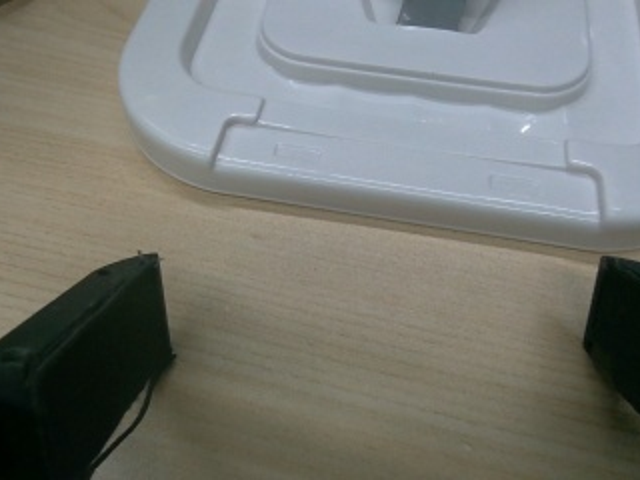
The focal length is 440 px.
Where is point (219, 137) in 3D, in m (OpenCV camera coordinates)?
(-0.025, -0.026, 0.109)

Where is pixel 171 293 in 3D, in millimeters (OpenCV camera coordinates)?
(-35, 12, 103)

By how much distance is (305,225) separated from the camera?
110 mm

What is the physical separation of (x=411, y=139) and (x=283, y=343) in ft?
0.197

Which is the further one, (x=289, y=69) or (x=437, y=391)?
(x=289, y=69)

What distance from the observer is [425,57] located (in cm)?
12.1

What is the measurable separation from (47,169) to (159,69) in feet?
0.136

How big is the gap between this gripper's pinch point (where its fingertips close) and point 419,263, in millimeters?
13

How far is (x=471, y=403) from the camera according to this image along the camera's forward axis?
0.293 ft

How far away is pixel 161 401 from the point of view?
0.092m

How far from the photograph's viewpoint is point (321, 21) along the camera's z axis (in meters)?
0.129

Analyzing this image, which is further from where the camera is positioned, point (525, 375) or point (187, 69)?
point (187, 69)

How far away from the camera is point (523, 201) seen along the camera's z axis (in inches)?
3.92

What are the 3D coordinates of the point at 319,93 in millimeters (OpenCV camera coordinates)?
(0, -42, 123)

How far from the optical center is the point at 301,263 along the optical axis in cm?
10.6

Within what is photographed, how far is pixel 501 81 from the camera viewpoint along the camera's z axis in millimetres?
116

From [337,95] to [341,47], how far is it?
0.046ft

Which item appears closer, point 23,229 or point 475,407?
point 475,407

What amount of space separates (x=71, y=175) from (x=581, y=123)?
0.140m

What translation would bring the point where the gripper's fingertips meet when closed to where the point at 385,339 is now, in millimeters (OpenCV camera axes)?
(1, 16, -16)

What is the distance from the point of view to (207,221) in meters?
0.112

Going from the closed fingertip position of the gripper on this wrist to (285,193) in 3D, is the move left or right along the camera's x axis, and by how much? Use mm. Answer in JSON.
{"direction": "left", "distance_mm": 22}

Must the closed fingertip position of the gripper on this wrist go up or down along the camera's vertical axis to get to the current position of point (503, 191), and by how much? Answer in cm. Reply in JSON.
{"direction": "up", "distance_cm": 1.8}

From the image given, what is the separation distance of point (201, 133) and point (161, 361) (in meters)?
0.056

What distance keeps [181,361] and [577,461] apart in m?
0.084
